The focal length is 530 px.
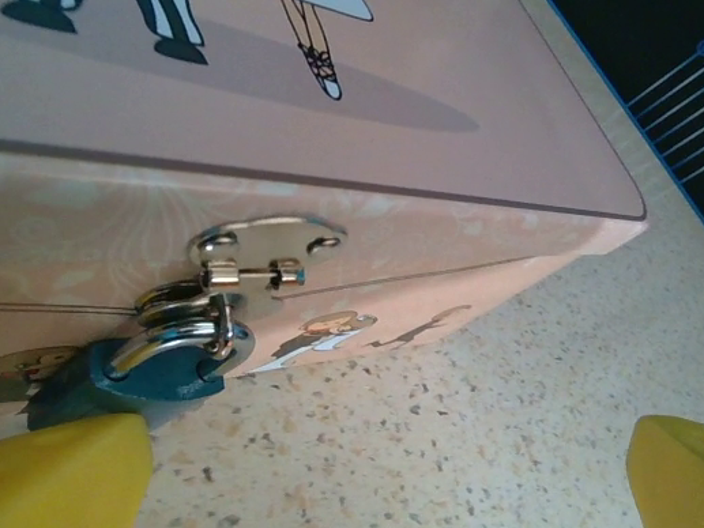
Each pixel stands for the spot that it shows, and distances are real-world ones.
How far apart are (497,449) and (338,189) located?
14.9 centimetres

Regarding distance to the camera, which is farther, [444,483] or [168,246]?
[444,483]

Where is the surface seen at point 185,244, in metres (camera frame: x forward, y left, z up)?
(0.067, 0.021, 0.002)

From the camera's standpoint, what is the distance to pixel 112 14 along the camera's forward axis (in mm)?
61

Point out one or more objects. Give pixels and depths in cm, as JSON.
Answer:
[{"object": "silver clasp", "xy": [263, 248], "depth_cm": 7.3}, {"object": "tiny blue padlock", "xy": [120, 381], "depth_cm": 8.3}]

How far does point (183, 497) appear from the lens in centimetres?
12.1

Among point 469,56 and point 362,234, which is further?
point 469,56

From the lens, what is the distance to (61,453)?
76 millimetres

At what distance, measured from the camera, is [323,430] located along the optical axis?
15.0cm

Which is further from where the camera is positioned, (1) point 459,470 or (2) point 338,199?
(1) point 459,470

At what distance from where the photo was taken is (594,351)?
0.26 m

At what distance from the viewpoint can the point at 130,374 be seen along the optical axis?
8.4 cm

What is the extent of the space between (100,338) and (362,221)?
45 mm

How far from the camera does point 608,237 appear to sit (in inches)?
5.02

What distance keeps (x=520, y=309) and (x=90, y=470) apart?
197 mm

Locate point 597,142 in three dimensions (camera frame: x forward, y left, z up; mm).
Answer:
(137, -66, 33)

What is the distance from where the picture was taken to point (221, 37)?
0.233 feet

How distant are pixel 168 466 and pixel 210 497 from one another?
1.2cm
